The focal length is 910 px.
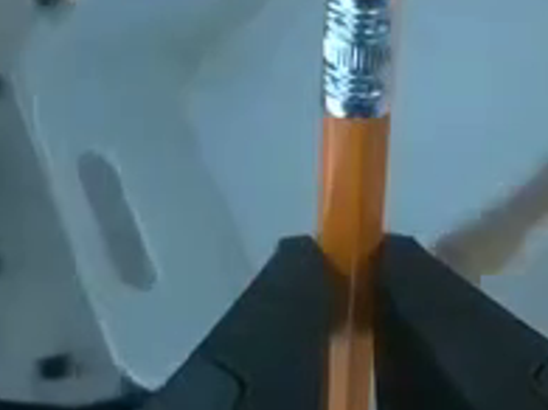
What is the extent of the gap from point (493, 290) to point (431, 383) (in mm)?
237

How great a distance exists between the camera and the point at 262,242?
0.37m

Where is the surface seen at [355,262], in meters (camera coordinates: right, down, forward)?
(0.009, 0.006, 0.107)

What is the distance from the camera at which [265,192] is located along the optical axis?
0.37 meters

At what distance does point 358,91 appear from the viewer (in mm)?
99

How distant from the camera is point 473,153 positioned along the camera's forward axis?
12.32 inches

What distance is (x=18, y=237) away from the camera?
5.681 ft

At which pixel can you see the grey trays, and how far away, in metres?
[302, 49], 0.356 metres

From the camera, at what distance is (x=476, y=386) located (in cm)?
7.4

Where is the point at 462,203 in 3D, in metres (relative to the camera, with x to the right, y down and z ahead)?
(0.065, -0.001, 0.317)

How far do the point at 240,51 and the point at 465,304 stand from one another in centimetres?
29.9

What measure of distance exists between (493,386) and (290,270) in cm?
3.0

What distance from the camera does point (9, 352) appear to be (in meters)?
1.76

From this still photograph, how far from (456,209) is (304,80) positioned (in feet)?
0.27

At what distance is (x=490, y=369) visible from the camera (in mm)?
75

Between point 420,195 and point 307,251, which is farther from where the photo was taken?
point 420,195
